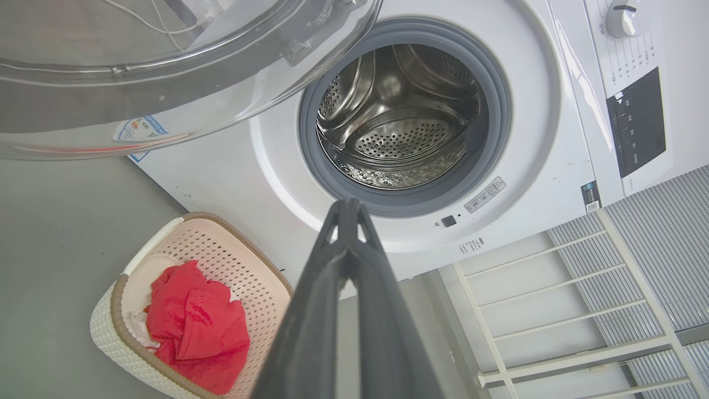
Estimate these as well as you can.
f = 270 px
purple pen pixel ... Not in this picture
distance from camera to the white rack at (554, 310) ... 1696 mm
